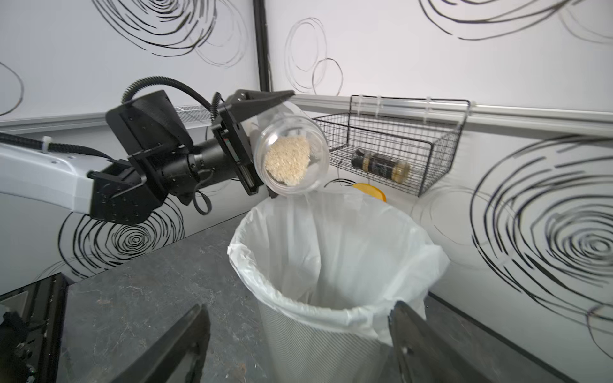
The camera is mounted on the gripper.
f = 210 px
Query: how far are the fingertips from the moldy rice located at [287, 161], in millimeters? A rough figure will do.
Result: 154
